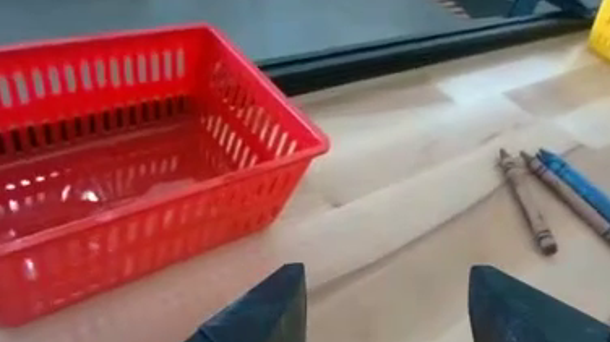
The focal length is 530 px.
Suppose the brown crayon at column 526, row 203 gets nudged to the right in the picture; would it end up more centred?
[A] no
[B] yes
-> A
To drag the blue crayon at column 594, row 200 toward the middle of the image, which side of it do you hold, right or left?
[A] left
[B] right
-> A
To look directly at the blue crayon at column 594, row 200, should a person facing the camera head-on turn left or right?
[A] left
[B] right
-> A
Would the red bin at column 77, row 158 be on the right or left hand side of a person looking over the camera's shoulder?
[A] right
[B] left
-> B
